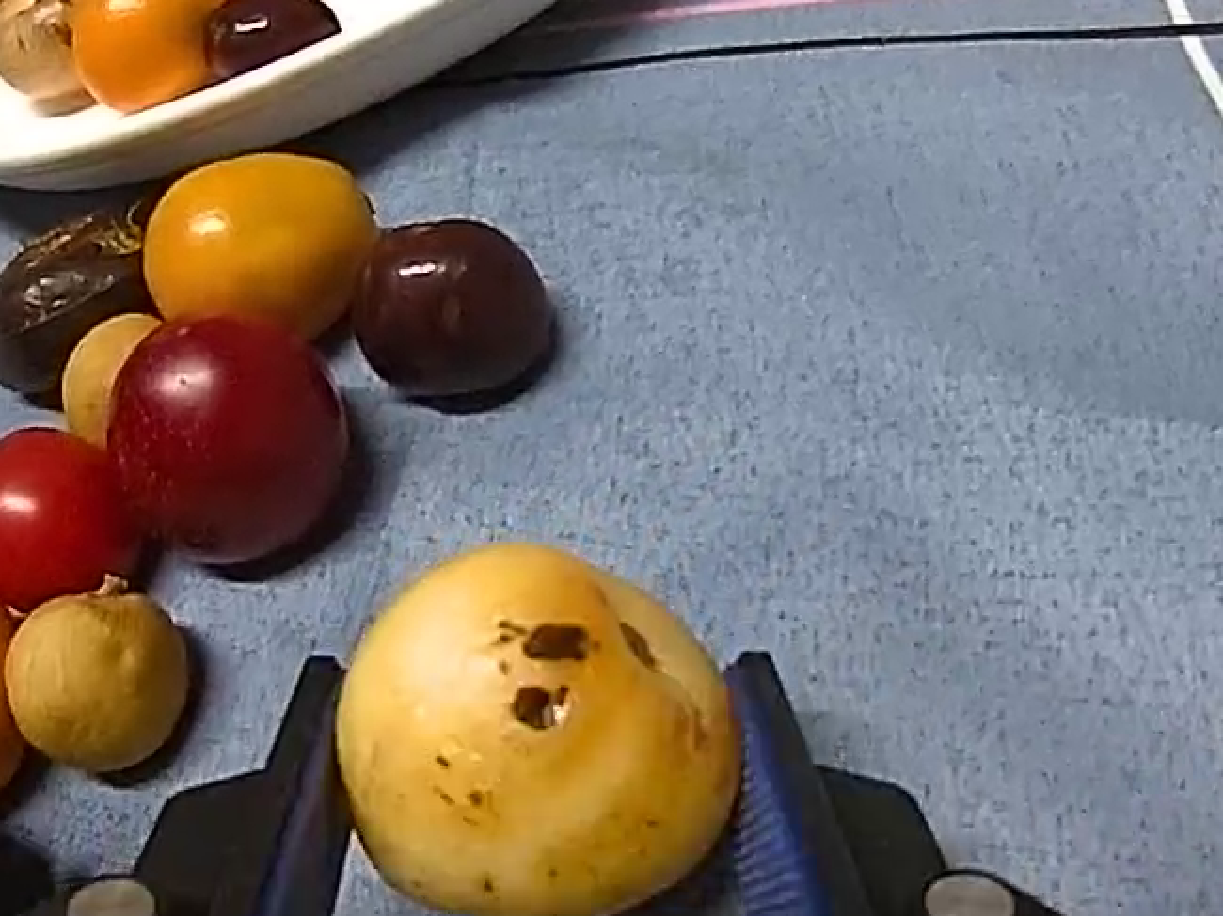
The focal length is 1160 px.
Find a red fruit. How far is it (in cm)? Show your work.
Position in the image: (232, 437)
Edge pixels: (228, 316), (228, 563)
Apparent size = 563 - 316 = 247 px
True size ~ 3.7 cm
Depth = focal length * true size / apparent size = 1160 * 3.7 / 247 = 17.4 cm
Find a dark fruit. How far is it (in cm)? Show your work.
Position in the image: (450, 311)
Edge pixels: (354, 308), (550, 308)
Apparent size = 550 - 354 = 196 px
True size ~ 3.1 cm
Depth = focal length * true size / apparent size = 1160 * 3.1 / 196 = 18.3 cm
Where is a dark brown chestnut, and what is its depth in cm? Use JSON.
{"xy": [74, 277], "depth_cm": 20.6}
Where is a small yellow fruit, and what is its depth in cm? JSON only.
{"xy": [95, 666], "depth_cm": 14.8}
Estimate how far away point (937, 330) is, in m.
0.169
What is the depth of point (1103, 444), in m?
0.148
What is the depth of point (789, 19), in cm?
22.8
